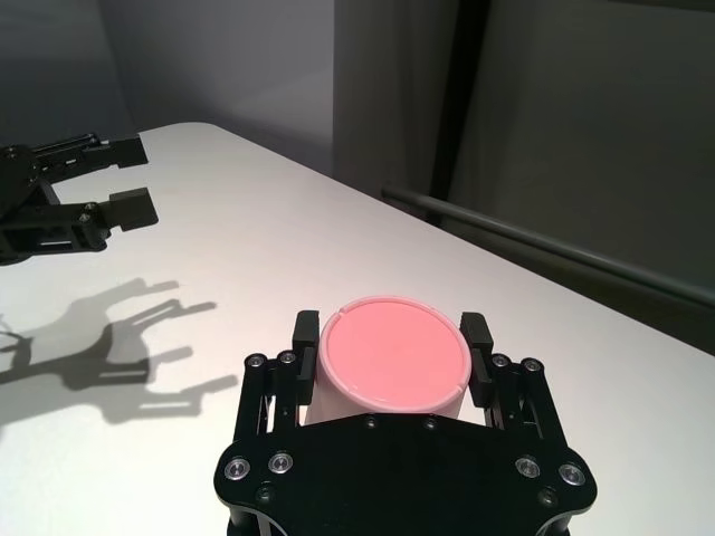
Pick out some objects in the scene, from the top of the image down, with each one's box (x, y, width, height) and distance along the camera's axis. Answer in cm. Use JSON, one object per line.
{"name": "dark metal bar", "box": [427, 0, 65, 226], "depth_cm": 96.2}
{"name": "dark metal bar", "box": [382, 185, 333, 123], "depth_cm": 71.1}

